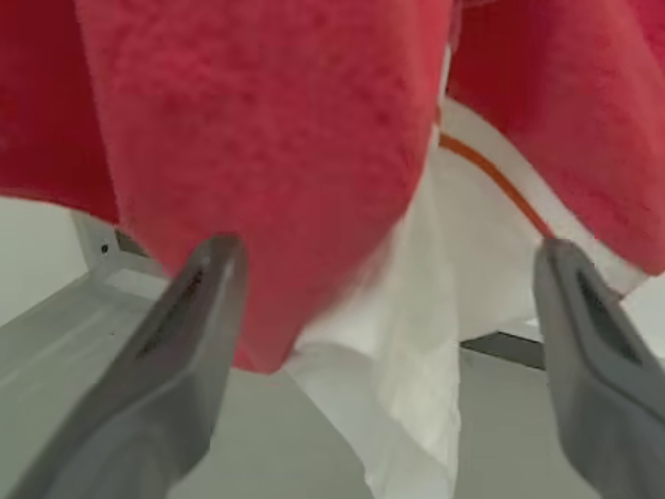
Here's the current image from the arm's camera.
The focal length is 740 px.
pixel <337, 382> vs pixel <132, 478> nearer - Pixel <132, 478>.
estimated depth of pixel <641, 495> - 7.1 cm.
distance camera to pixel <364, 353> - 13.1 cm.
pixel <586, 350> camera distance - 8.5 cm.
